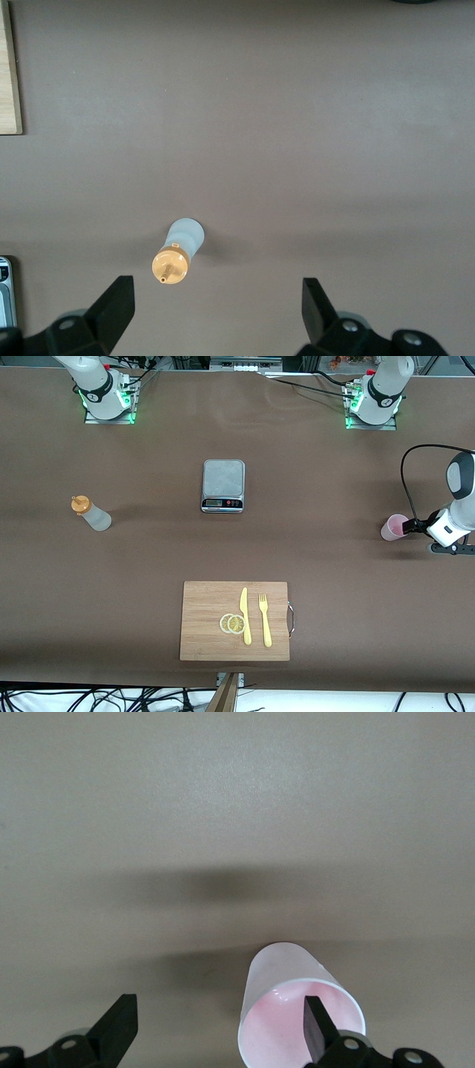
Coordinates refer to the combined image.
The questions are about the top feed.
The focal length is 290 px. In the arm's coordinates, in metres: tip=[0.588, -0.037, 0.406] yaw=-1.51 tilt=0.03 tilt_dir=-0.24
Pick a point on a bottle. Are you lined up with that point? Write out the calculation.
Bottle: at (178, 253)
Going straight down, the gripper lands at: (230, 191)
Offset right in the image: about -0.075 m
Offset up in the image: about -0.072 m
Image right, in the arm's axes = (cos(yaw), sin(yaw)) = (cos(-1.51), sin(-1.51)) = (0.061, -0.998)
Image up, in the arm's axes = (-sin(yaw), cos(yaw)) = (0.998, 0.061)
Move = offset right * image right + offset up * image up = -0.075 * (0.061, -0.998) + (-0.072) * (0.998, 0.061) = (-0.076, 0.070) m
Goal = tip + move = (0.588, -0.037) + (-0.076, 0.070) = (0.512, 0.033) m
Length of the move = sqrt((-0.076)^2 + 0.070^2) = 0.103 m
Lined up (within 0.02 m)? 0.103 >= 0.02, so no
